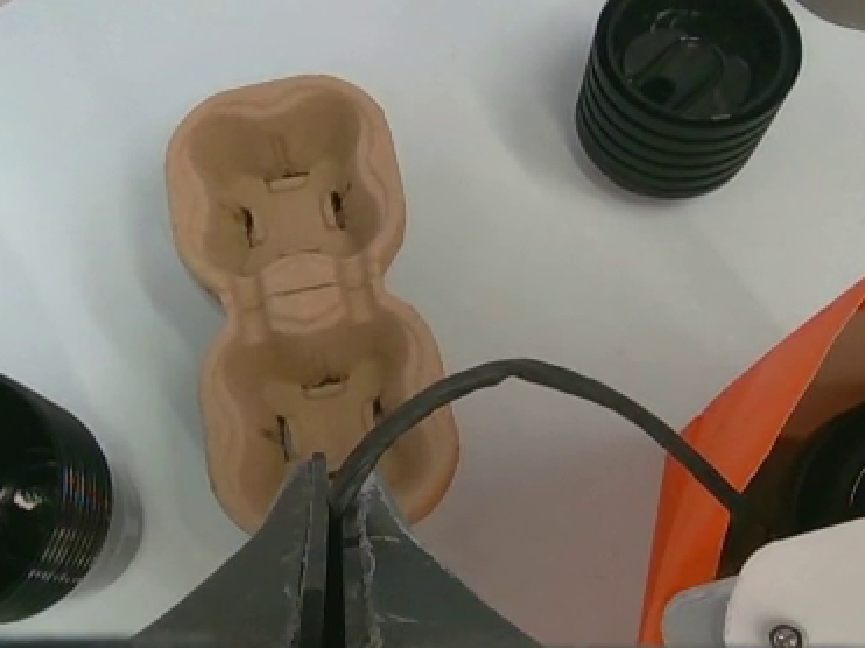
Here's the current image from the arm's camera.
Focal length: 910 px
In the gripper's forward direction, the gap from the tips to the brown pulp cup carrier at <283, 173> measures 284 mm.
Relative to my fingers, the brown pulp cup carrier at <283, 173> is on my left.
